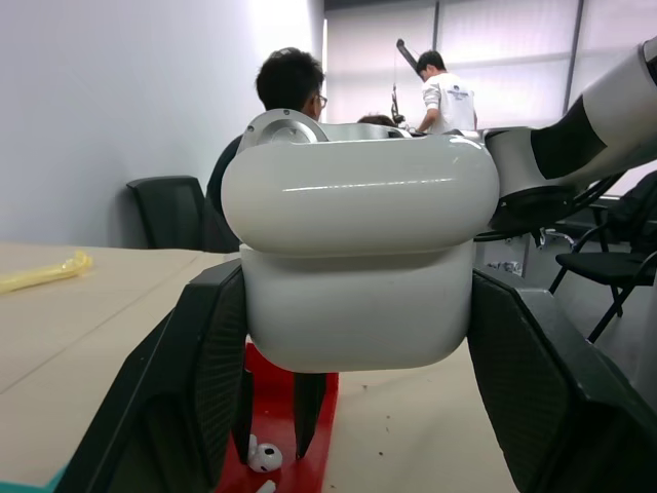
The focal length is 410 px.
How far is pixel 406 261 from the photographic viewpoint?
0.275ft

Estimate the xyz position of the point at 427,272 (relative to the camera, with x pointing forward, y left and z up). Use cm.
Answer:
(8.4, -2.0, -0.5)

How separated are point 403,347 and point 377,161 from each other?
0.130ft

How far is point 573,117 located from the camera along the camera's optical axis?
0.976 feet

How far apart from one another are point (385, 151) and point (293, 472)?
0.221 metres

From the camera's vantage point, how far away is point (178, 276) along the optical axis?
637 millimetres

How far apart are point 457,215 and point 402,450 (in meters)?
0.240

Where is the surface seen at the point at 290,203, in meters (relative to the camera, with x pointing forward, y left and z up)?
(0.076, 0.007, 0.008)

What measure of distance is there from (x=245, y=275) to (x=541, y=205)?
0.296 m

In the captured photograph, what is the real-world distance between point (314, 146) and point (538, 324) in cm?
5.2

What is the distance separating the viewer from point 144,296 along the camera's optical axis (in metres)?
0.543

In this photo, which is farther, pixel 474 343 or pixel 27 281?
pixel 27 281

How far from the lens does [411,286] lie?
0.084 m

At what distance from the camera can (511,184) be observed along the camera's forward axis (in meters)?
0.318

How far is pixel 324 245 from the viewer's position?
79 mm

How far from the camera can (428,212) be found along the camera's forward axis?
0.076 m

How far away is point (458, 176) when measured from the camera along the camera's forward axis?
76mm

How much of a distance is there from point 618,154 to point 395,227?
0.288 metres

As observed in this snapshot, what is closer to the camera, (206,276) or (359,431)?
(206,276)

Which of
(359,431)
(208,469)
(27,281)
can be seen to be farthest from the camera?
(27,281)

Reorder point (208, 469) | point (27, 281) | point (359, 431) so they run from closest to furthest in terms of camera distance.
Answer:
point (208, 469) → point (359, 431) → point (27, 281)

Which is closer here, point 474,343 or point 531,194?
point 474,343

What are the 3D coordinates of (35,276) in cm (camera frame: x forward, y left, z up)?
(57.1, 41.8, -4.0)
